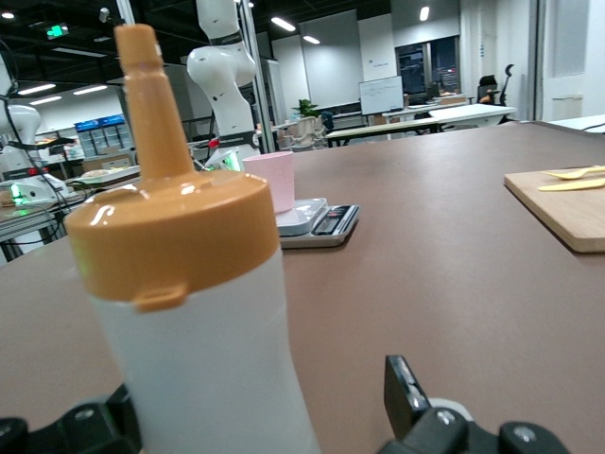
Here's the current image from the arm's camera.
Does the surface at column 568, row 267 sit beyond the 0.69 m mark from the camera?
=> no
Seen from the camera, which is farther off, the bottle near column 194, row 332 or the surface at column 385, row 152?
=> surface at column 385, row 152
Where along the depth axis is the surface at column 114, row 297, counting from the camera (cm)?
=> 8.1
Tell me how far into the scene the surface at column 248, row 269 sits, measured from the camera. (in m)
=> 0.090
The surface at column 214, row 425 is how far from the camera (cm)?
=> 9.7
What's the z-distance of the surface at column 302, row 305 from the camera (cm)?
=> 35.4
